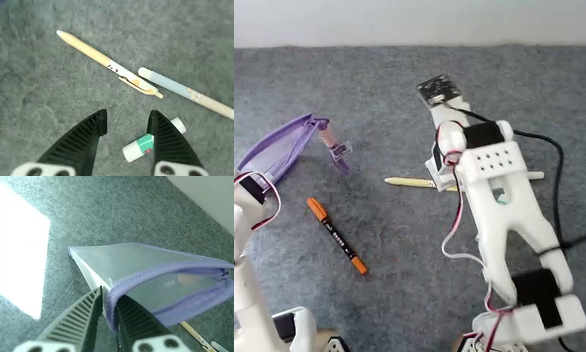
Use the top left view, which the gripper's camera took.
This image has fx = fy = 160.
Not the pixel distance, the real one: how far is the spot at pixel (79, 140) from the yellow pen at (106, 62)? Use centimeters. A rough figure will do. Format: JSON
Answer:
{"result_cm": 11}
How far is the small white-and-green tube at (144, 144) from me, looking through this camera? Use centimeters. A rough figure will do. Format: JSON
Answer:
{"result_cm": 20}
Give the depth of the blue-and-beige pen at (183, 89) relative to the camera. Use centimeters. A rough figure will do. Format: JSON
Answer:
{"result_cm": 20}
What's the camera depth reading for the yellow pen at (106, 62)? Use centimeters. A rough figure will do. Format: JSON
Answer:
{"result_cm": 19}
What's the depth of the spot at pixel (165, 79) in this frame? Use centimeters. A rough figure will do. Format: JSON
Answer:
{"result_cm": 20}
